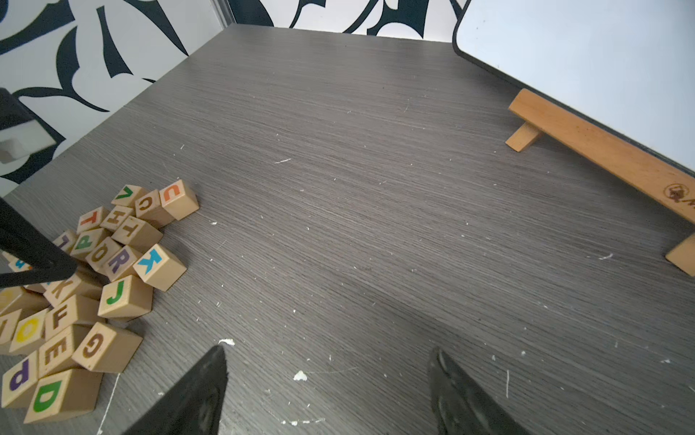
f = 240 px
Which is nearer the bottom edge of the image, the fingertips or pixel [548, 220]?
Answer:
the fingertips
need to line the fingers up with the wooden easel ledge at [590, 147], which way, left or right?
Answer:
right
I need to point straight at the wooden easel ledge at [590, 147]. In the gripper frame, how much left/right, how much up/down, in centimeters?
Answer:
right 21.3, then up 4.7
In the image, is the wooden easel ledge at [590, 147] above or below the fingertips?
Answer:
above
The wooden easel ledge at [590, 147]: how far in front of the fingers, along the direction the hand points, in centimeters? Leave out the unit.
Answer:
14.8
